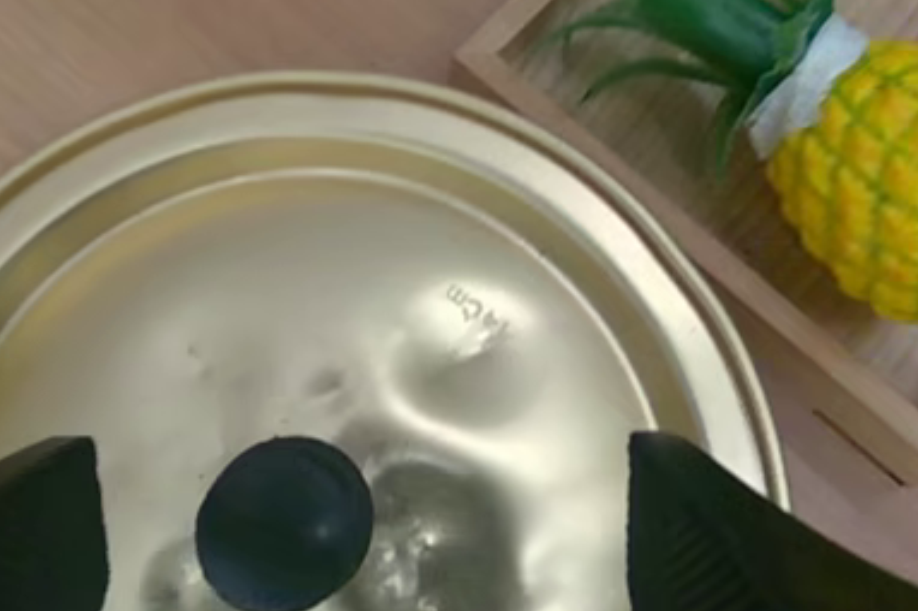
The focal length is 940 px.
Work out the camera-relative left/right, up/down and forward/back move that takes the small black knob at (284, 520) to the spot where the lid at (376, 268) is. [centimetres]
right: 0.9 cm, up: 3.6 cm, forward: 4.2 cm
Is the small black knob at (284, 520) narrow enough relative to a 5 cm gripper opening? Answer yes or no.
yes
